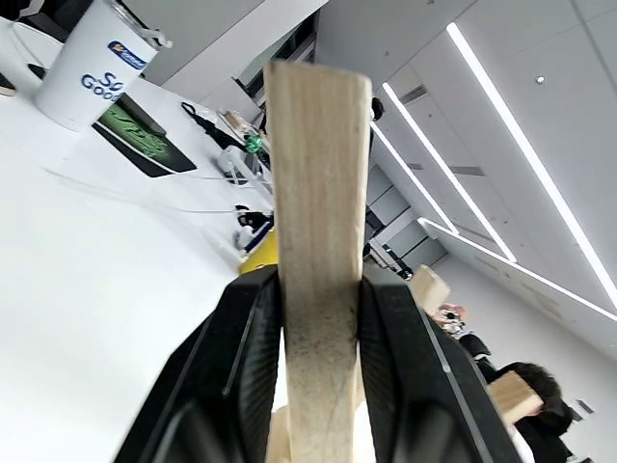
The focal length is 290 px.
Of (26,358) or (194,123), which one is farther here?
(194,123)

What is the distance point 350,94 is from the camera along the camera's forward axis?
69 millimetres

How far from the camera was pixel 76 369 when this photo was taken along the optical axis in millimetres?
205

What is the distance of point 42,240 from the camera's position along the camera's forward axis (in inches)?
10.08

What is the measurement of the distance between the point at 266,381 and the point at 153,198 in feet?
1.59

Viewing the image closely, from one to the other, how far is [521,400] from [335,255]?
1.085 ft

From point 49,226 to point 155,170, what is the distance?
31.5 cm

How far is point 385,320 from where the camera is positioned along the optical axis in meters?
0.06

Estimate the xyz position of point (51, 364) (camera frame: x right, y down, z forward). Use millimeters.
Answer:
(-177, 75, 195)

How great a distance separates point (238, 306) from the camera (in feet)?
0.23

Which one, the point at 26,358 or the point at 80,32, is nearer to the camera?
the point at 26,358

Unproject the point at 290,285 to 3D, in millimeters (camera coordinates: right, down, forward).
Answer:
(-7, 9, 82)

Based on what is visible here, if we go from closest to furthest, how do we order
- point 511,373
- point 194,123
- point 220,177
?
point 511,373
point 220,177
point 194,123

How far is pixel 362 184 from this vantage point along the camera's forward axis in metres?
0.07

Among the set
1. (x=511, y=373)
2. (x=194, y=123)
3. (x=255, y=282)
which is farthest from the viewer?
(x=194, y=123)

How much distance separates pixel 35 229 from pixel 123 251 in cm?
8.2

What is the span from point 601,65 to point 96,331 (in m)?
2.96

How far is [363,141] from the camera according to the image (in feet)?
0.24

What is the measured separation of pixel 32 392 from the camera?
175 millimetres

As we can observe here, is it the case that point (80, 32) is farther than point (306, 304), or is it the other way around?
point (80, 32)

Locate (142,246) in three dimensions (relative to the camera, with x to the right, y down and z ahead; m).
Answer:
(-0.215, -0.007, 0.363)

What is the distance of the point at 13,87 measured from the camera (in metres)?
0.36

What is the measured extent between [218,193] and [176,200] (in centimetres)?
22.9
